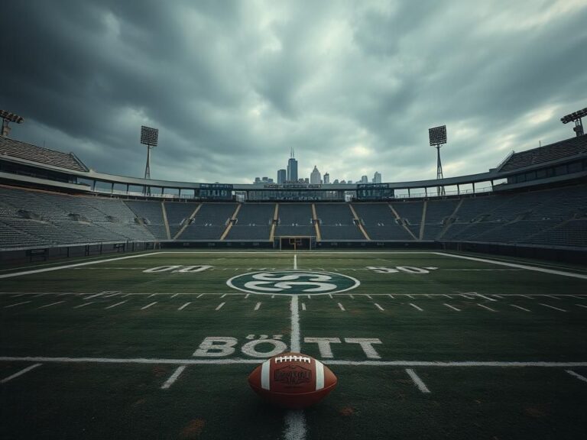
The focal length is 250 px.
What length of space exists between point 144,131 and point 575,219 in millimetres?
77743

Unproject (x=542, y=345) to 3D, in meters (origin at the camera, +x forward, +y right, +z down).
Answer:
(7.46, 7.52, 3.80)

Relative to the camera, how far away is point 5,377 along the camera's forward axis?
5.84 metres

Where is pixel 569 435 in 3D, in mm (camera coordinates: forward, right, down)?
(4160, 4652, 3623)

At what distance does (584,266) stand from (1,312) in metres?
40.9

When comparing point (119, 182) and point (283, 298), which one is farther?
point (119, 182)

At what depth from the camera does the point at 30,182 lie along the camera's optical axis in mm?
37406

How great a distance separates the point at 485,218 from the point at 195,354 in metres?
51.2

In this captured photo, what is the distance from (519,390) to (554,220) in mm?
39977

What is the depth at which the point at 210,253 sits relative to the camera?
3616cm

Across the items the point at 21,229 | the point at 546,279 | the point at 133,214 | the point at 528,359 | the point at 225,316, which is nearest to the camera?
the point at 528,359

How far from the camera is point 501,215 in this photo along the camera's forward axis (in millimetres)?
41000

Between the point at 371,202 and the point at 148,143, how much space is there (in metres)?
54.5

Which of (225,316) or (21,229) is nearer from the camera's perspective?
(225,316)

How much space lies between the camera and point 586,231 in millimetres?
26984

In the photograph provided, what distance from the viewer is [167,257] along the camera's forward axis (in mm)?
31906

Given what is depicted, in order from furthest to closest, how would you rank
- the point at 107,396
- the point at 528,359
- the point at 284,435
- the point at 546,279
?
the point at 546,279 → the point at 528,359 → the point at 107,396 → the point at 284,435

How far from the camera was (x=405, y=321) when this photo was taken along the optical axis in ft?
31.3

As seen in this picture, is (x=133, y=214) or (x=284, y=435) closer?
(x=284, y=435)

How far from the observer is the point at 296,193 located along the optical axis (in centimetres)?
6053

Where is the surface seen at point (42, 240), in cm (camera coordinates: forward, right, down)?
(2889, -2936, 237)

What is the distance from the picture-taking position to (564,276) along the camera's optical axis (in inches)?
726

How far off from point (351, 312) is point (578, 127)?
5904 cm
